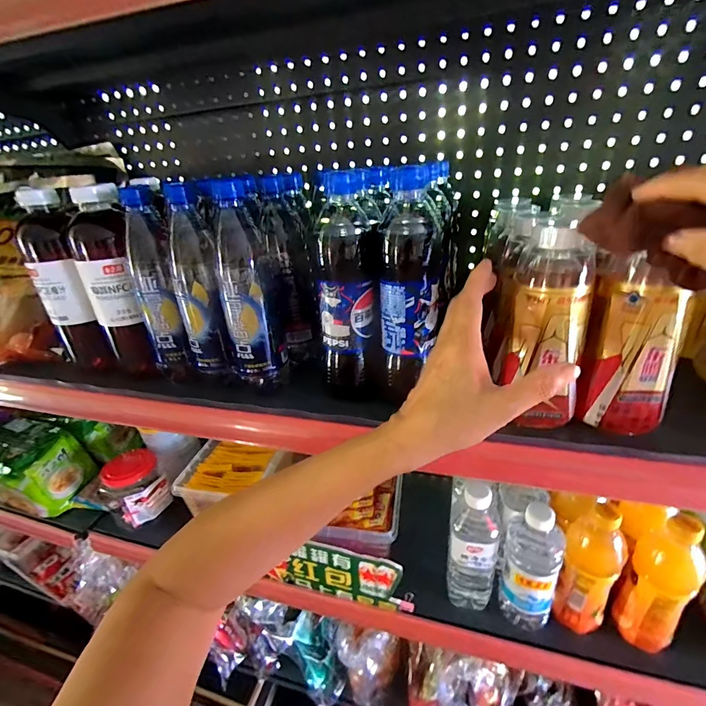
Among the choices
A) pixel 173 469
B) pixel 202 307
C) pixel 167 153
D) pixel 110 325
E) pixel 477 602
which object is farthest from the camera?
pixel 173 469

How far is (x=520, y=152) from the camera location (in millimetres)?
483

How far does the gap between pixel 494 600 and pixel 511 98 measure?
680 mm

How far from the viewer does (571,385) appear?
0.334m

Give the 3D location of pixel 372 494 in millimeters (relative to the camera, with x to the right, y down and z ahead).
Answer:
(31, 224, 581)

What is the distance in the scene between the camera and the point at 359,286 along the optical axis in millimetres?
362

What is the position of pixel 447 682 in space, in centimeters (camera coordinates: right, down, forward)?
(15.8, 55.3, 61.5)

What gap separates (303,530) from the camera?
11.17 inches

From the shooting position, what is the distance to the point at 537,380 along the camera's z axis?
252mm

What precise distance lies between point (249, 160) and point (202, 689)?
108.8 centimetres

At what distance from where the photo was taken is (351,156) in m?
0.544

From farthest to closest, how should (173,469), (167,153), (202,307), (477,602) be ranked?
1. (173,469)
2. (167,153)
3. (477,602)
4. (202,307)

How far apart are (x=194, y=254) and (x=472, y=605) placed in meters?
0.608

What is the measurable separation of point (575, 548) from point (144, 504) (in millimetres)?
720

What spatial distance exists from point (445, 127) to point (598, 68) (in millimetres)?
175

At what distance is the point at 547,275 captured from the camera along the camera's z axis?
31.3 centimetres

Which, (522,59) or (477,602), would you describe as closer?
(522,59)

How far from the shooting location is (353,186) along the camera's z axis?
0.344m

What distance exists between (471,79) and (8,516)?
111.3 cm

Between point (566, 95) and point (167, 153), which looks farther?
point (167, 153)

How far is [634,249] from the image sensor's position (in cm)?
24.5

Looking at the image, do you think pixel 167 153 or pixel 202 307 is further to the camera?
pixel 167 153

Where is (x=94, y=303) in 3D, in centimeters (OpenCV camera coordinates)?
(-33.4, -6.3, 48.3)
